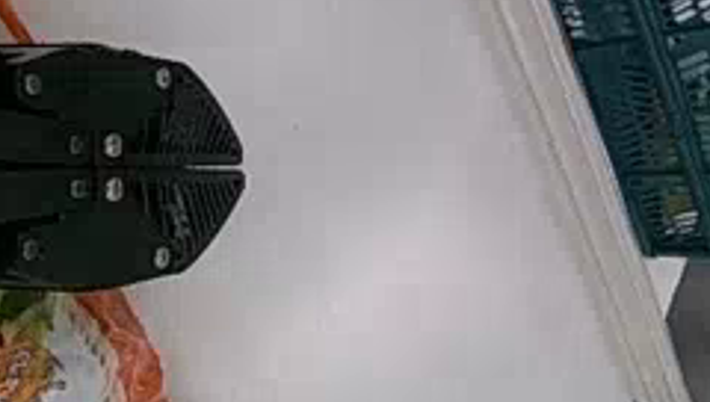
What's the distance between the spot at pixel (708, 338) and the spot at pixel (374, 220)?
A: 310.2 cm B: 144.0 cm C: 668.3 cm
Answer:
A
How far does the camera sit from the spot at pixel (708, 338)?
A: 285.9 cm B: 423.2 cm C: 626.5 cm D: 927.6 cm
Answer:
A
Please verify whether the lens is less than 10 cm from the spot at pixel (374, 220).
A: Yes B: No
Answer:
B
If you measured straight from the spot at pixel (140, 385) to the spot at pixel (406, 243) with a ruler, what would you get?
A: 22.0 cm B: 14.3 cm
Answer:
B
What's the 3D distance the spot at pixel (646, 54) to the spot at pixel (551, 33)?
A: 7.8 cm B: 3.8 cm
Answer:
A
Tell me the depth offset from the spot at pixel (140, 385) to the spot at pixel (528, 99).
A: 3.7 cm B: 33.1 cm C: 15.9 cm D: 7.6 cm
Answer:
C
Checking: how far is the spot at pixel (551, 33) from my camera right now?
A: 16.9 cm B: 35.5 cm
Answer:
B
